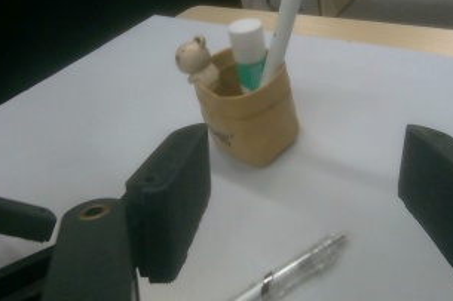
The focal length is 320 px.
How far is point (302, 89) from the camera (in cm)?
34.9
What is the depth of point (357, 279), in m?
0.195
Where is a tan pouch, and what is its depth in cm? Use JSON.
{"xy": [251, 119], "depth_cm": 23.9}
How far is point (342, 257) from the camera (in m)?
0.206
